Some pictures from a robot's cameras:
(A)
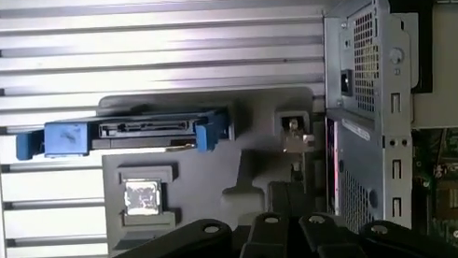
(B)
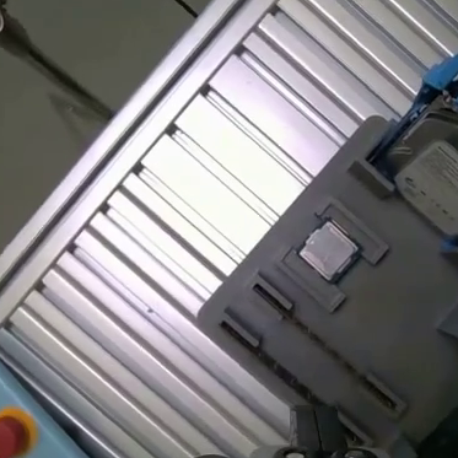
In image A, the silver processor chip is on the left.
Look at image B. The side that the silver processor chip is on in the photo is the right.
